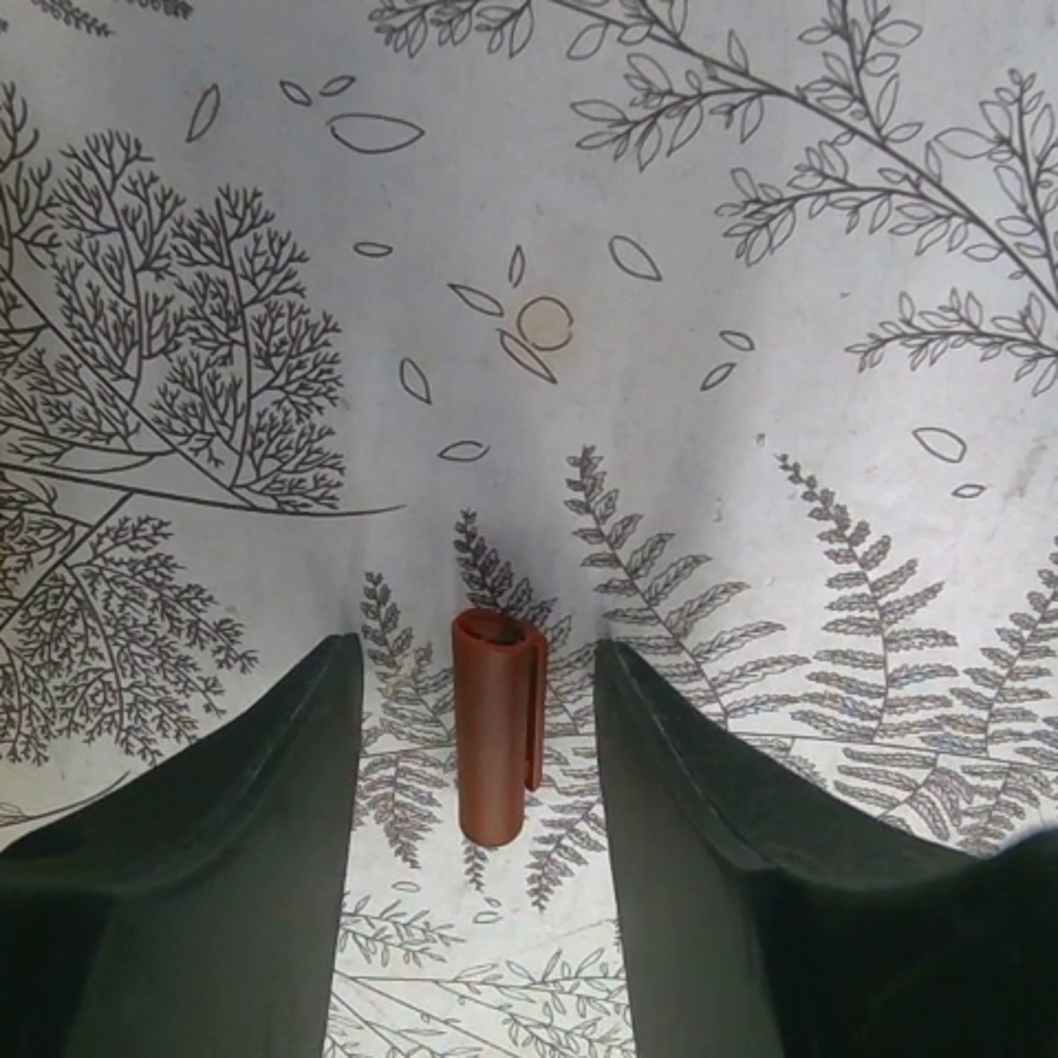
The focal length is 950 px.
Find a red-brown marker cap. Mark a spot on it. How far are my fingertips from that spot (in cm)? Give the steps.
Where the fingertips would meet: pixel (482, 658), depth ≈ 14.9 cm
Red-brown marker cap: pixel (501, 649), depth ≈ 13.7 cm
Ahead = object depth − fingertip depth = 13.7 − 14.9 = -1.2 cm
Right of the fingertips ≈ 0.3 cm
Down from the fingertips ≈ -0.3 cm
Straight-line distance = √(ahead² + right² + down²) = √((-1.2)² + 0.3² + (-0.3)²) = 1.3 cm
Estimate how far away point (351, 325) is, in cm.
12.6
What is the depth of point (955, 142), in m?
0.114
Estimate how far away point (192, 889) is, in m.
0.061
